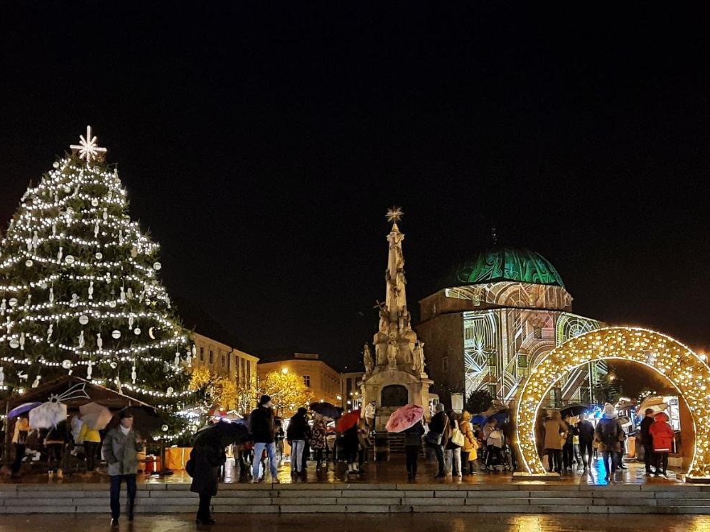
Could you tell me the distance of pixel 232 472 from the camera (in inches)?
910

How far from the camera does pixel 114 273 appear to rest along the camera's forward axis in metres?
24.9

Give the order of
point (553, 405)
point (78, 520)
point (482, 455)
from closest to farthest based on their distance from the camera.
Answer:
1. point (78, 520)
2. point (482, 455)
3. point (553, 405)

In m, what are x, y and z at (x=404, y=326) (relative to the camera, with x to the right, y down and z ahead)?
(2.84, 3.45, 48.28)

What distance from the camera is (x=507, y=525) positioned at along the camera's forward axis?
13.8m

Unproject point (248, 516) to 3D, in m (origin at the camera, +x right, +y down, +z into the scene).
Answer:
(-1.94, 4.57, 15.32)

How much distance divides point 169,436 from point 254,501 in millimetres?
9331

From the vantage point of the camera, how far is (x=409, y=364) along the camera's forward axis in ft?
156

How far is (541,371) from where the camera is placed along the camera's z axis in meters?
19.6

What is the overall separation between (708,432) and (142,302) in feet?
51.8

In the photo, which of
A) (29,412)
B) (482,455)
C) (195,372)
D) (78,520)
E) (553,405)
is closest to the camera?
(78,520)

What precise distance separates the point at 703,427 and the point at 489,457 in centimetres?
720

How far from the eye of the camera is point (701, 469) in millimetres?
18528

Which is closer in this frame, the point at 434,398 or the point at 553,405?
the point at 434,398

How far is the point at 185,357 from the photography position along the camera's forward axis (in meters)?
25.9

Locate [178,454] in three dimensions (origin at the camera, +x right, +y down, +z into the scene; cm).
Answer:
(-456, 488, 2173)

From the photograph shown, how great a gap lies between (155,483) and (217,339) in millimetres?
63009

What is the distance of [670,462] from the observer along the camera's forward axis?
85.9 feet

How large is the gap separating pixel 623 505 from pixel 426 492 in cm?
371

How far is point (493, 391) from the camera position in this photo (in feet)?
263

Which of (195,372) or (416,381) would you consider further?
(195,372)

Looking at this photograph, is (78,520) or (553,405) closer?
(78,520)

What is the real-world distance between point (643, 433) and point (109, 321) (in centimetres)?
1511
